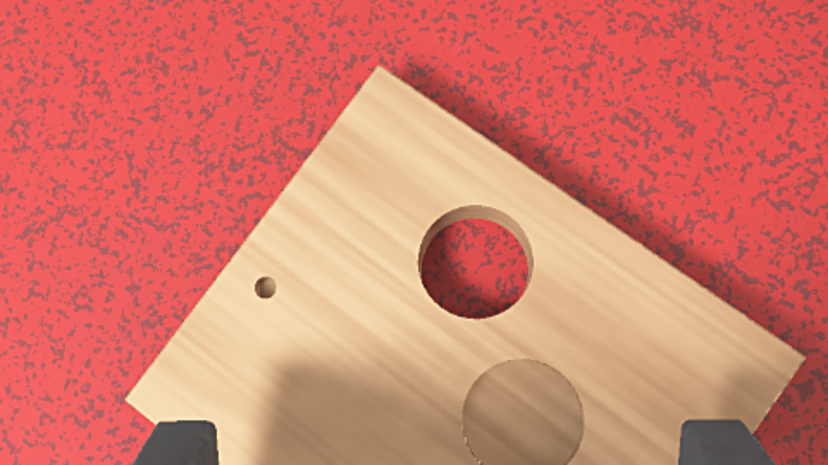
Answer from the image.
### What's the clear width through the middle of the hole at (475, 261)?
About 1 in

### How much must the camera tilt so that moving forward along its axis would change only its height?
About 10°

